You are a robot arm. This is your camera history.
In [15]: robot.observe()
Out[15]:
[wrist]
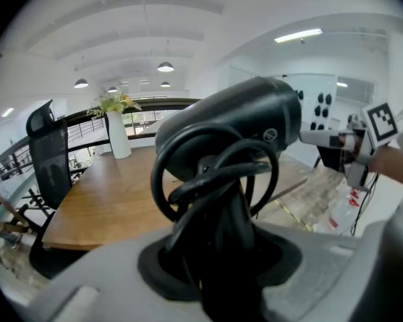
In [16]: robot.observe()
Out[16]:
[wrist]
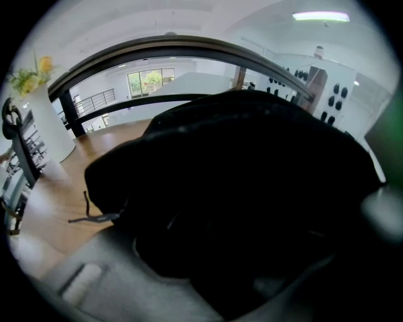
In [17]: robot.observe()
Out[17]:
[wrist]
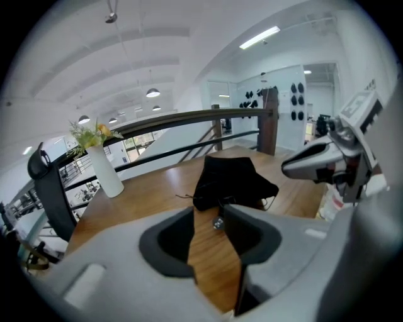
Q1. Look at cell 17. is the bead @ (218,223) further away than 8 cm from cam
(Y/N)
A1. Y

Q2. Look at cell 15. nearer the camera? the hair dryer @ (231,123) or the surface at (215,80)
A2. The hair dryer @ (231,123)

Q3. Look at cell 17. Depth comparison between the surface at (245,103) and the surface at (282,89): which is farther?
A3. The surface at (245,103)

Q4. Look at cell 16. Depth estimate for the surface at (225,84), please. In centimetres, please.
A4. Roughly 160.1 cm

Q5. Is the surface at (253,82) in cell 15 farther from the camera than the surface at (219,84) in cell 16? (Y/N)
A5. N

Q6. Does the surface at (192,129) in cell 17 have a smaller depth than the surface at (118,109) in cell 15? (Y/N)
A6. N

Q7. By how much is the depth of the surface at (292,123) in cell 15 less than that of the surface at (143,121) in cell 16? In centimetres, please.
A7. 19.2 cm

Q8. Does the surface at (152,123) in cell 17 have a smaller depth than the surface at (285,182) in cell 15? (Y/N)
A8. N

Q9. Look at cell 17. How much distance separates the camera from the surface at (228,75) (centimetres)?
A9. Roughly 288.8 cm

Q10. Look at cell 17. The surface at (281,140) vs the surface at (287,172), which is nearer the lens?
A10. The surface at (287,172)

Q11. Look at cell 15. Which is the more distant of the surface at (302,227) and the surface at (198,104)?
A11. The surface at (302,227)

